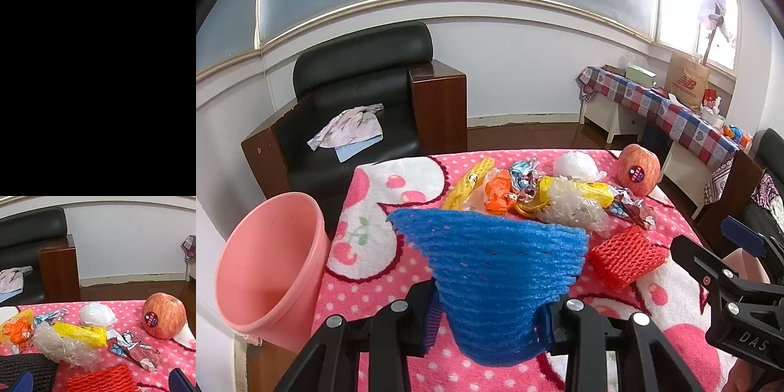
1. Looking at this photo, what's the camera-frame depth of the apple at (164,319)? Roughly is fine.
25cm
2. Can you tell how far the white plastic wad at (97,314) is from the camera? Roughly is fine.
28cm
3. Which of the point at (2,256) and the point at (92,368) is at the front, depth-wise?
the point at (92,368)
